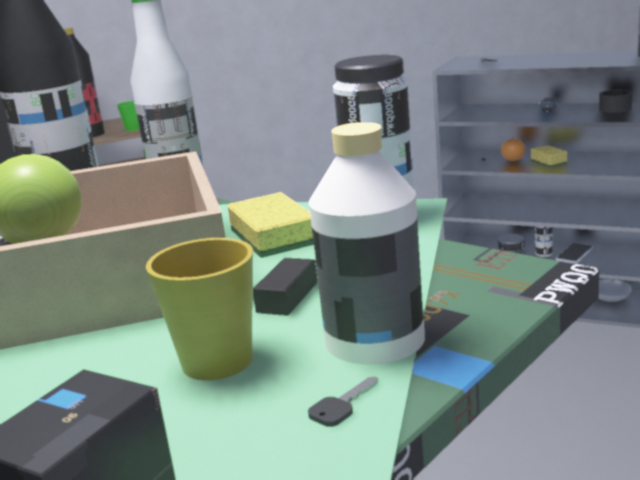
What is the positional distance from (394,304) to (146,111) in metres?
0.425

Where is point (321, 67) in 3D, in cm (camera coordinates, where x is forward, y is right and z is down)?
(303.2, 0.6, -66.0)

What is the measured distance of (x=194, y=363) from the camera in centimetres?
50.4

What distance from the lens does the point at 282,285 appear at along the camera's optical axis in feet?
1.911

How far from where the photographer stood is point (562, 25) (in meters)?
3.333

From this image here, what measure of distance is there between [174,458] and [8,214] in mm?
264

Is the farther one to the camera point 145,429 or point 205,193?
point 205,193

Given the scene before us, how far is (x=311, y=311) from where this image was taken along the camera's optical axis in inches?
23.11

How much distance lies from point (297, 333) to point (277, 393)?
0.077 m

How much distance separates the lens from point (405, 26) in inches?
121.92

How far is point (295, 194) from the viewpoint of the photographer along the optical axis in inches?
124.34

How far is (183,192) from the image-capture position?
77.0 cm

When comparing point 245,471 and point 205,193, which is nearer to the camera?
point 245,471

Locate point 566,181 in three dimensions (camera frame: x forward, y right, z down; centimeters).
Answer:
(257.7, 80.2, -19.0)

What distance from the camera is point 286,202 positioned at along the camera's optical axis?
0.747 meters

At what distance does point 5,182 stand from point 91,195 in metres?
0.154
